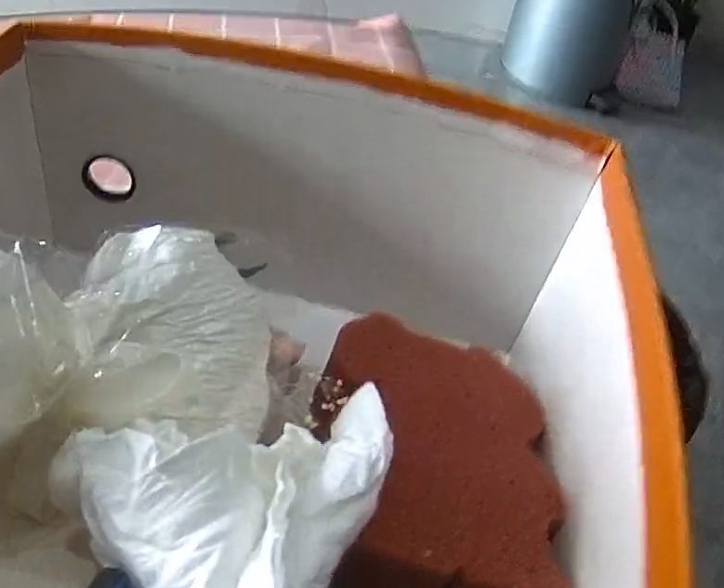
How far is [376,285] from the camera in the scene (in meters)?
0.268

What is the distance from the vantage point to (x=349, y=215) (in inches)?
9.77

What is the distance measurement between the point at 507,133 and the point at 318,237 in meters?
0.082

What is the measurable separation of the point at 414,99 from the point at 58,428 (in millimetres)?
143

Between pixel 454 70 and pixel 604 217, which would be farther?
pixel 454 70

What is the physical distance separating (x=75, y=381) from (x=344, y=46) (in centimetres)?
36.4

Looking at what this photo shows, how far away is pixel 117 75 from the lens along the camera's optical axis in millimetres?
220

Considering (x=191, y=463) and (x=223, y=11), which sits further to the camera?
(x=223, y=11)

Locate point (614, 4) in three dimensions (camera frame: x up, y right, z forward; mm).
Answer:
(572, 506, 1212)

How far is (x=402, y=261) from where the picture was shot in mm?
258

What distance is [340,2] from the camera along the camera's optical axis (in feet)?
4.624

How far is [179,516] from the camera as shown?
12.2cm

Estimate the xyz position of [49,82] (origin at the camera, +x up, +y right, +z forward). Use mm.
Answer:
(80, -106, 224)

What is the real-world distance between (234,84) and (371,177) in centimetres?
5.5

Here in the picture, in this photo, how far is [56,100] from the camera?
22.9 centimetres

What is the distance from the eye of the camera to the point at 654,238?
1.129 m

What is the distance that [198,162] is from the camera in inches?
9.53

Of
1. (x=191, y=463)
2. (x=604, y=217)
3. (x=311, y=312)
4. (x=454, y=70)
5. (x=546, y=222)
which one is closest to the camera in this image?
(x=191, y=463)

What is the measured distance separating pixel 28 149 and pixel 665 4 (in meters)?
1.520

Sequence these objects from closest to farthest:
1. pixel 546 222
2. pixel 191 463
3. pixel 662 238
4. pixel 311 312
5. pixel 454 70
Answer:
pixel 191 463 → pixel 546 222 → pixel 311 312 → pixel 662 238 → pixel 454 70

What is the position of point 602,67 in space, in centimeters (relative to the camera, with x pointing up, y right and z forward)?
(47.6, 50.5, 132.9)

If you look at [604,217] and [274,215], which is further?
[274,215]

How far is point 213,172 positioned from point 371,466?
0.463ft
